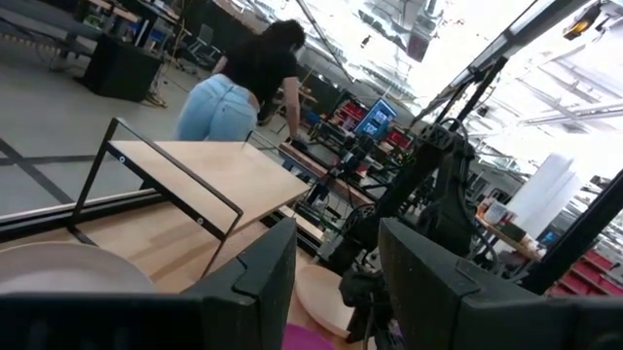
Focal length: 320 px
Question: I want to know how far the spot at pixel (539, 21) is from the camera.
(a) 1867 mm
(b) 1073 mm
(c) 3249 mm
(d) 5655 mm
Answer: (a)

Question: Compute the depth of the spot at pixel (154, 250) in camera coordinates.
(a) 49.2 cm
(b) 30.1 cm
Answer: (a)

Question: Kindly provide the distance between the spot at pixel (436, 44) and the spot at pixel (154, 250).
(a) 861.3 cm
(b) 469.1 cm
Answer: (b)

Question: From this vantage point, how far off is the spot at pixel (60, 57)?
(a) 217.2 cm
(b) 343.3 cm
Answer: (b)

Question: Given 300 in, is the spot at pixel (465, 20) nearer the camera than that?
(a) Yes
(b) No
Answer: (a)

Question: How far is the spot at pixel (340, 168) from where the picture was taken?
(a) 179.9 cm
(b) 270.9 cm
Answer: (a)

